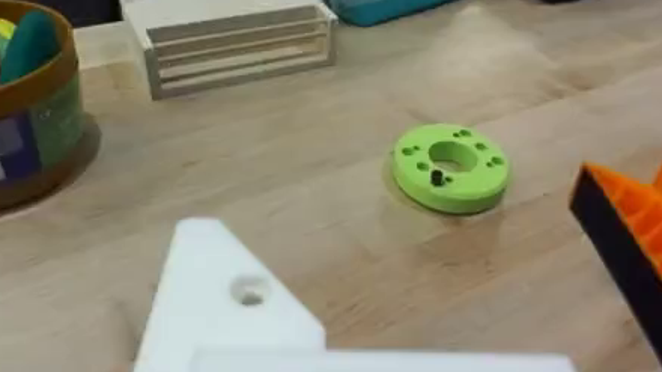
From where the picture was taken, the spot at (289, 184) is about 416 mm away.
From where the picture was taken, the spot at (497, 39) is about 616 mm away.
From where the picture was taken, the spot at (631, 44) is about 632 mm away.
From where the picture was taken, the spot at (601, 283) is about 367 mm away.
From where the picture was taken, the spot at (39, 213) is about 376 mm away.
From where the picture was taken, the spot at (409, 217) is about 399 mm away.
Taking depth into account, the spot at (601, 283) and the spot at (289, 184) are 225 mm apart.
